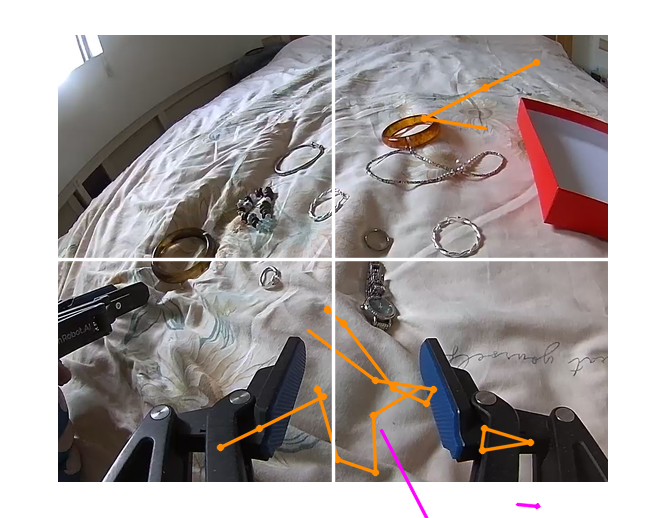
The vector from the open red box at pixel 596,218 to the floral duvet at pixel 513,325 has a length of 0.123 meters.
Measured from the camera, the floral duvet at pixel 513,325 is 0.144 meters away.
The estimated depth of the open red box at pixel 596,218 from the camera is 0.146 meters.
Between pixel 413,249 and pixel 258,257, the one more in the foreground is pixel 413,249.
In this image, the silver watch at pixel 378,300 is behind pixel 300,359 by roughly 0.089 meters.
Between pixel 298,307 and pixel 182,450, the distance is 0.135 meters.
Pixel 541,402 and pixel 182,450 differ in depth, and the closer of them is pixel 182,450.
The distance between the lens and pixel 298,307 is 0.190 meters.
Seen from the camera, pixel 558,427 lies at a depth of 0.047 meters.
